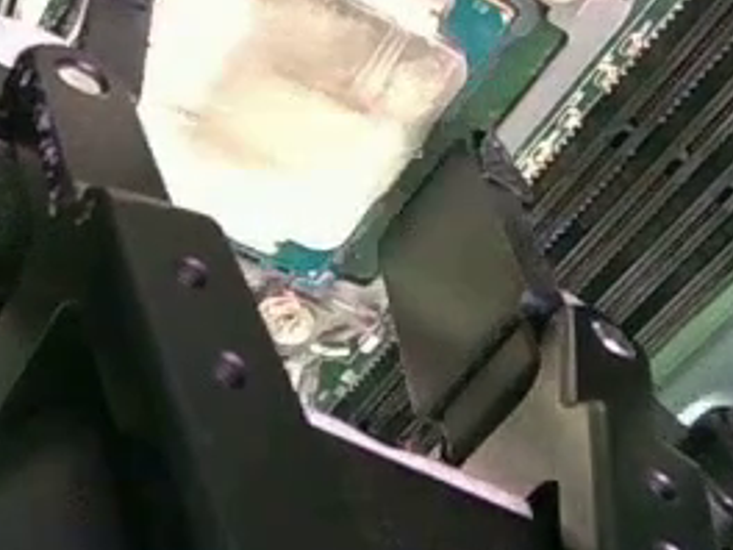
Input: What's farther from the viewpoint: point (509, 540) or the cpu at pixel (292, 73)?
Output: the cpu at pixel (292, 73)
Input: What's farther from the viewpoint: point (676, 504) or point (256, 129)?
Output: point (256, 129)
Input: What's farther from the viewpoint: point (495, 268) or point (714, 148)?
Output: point (714, 148)
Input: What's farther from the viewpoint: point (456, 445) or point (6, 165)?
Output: point (456, 445)
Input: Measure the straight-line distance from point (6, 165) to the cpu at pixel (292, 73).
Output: 55 mm
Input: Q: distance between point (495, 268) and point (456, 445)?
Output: 22 mm
